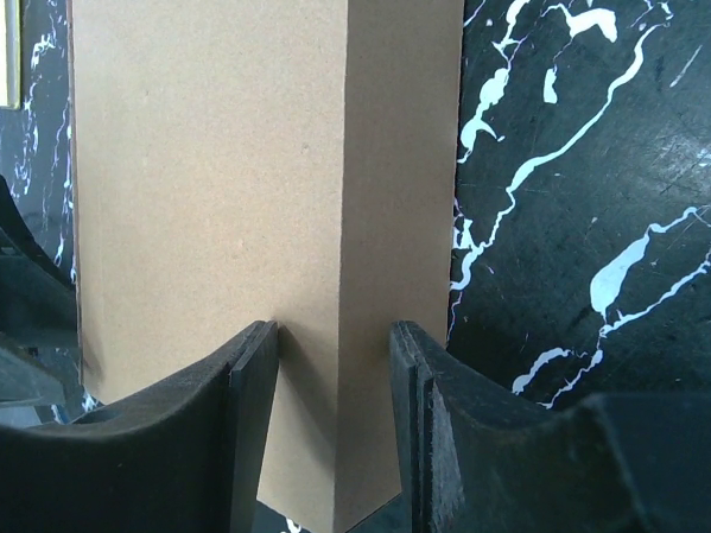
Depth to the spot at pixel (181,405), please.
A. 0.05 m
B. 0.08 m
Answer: B. 0.08 m
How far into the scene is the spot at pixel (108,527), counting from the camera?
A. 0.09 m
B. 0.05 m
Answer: B. 0.05 m
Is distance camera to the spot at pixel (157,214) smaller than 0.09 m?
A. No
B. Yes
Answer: A. No
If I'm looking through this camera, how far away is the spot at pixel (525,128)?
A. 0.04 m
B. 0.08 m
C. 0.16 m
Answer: C. 0.16 m
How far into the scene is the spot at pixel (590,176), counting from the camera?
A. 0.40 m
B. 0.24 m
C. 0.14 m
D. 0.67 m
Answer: C. 0.14 m
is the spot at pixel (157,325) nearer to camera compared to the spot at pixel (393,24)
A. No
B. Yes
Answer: A. No
